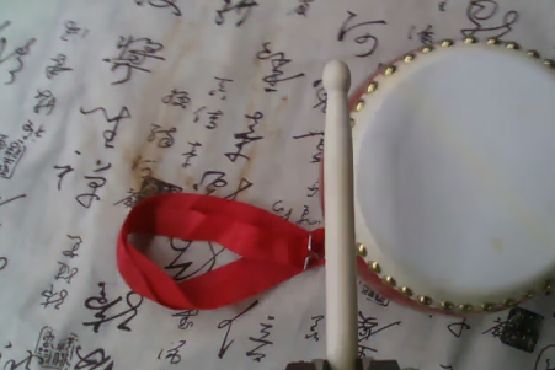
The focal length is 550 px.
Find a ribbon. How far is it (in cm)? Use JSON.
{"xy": [278, 247], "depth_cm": 41.2}
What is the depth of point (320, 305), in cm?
43.0
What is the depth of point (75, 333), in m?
0.422
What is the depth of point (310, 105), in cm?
43.7
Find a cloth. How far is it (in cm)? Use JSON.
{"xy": [133, 98], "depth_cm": 43.1}
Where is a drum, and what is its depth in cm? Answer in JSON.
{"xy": [480, 171], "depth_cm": 32.3}
